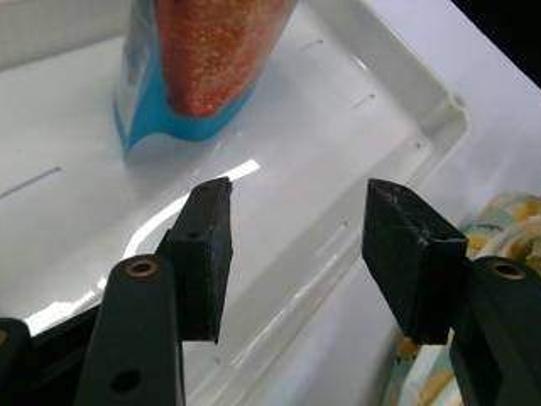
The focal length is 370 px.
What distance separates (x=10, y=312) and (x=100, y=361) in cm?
12.6

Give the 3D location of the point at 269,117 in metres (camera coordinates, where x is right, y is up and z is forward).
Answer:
(-0.001, 0.058, 0.248)

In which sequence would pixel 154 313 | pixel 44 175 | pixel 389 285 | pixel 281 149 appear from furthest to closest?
pixel 281 149 → pixel 44 175 → pixel 389 285 → pixel 154 313

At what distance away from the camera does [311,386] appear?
18.5 centimetres

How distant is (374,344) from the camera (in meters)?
0.210

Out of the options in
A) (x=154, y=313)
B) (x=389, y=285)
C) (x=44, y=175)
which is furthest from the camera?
(x=44, y=175)

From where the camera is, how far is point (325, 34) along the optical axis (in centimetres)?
31.4

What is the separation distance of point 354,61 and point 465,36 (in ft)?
0.678

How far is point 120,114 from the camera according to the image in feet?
0.591

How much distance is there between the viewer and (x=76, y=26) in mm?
199

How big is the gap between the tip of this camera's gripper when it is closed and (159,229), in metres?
0.097

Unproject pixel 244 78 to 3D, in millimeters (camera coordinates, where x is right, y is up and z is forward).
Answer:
(-13, 63, 186)

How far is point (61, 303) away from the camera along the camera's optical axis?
0.502 feet

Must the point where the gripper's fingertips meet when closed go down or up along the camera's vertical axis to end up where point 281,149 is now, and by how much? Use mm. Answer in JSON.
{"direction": "up", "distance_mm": 37}

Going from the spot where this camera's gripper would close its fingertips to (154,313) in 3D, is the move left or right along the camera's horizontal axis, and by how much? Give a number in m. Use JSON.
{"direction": "left", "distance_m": 0.026}

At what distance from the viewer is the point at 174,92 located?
6.81 inches

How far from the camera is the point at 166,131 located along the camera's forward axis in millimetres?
206

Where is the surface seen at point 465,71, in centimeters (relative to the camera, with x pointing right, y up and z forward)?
(20.8, 14.0, 39.4)

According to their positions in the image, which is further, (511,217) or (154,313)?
(511,217)

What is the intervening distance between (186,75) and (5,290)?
0.387 feet

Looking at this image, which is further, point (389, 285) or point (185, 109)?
point (185, 109)

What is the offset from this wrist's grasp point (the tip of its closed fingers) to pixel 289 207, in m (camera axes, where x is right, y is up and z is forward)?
(0.004, 0.000, 0.112)

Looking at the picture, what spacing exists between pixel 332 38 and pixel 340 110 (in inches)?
3.13

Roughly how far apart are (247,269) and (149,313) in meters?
0.137

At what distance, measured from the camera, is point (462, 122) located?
28.2cm

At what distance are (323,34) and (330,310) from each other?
0.230 m
